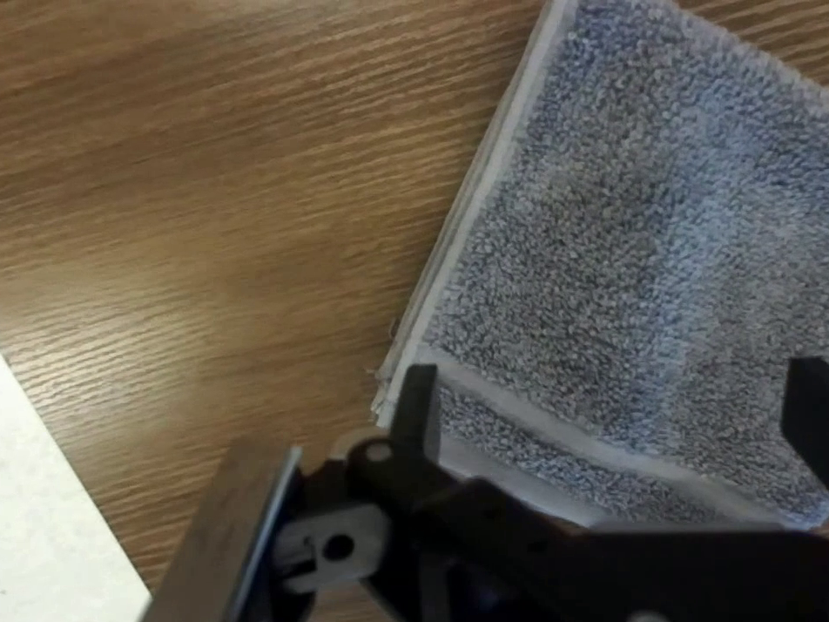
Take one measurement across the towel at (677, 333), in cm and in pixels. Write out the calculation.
Real span ≈ 15.0 cm
Opposite edges: (578, 520), (813, 82)
Span in pixels = √((813 - 578)² + (520 - 82)²) = 497 px
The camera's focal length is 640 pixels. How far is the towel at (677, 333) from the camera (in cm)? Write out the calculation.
Distance from the camera = focal length × real span / span in pixels = 640 × 15.0 / 497 = 19.3 cm
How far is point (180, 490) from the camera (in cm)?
26.3
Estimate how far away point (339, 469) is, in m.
0.11
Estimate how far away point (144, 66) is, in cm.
20.3
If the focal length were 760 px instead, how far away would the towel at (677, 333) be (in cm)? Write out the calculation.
Distance from the camera = focal length × real span / span in pixels = 760 × 15.0 / 497 = 22.9 cm
